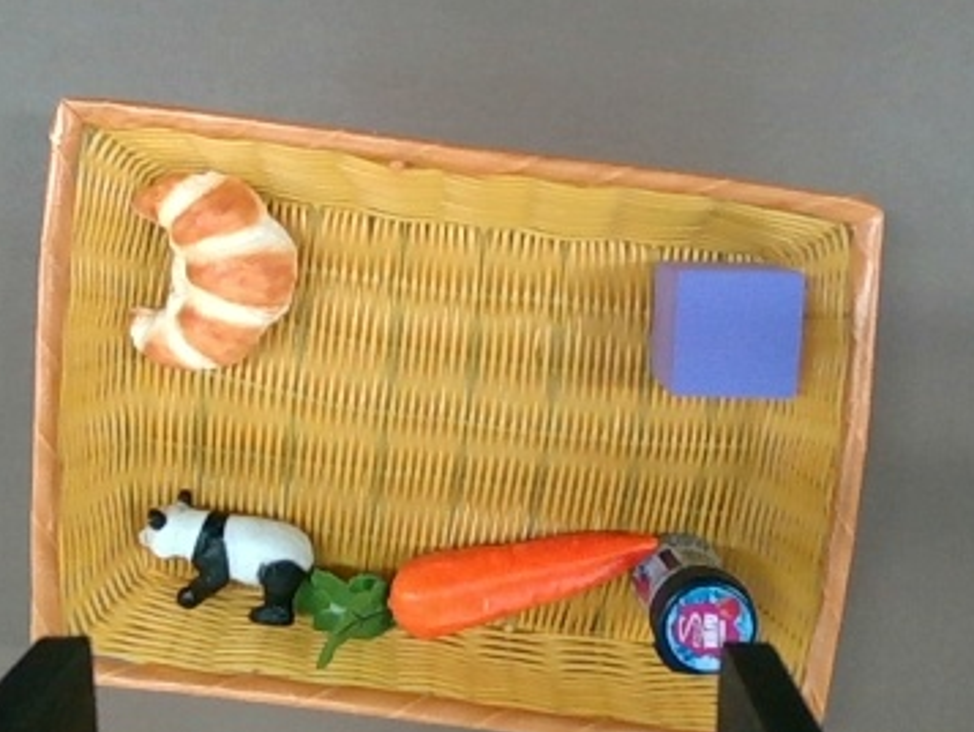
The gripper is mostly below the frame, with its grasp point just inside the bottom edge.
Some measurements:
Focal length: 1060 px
approach-axis distance from the jaw tips to the basket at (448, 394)	40.1 cm
approach-axis distance from the jaw tips to the croissant	35.2 cm
left or right from the gripper to the croissant	left
Image vertical correction to aim the fingers at the croissant	up
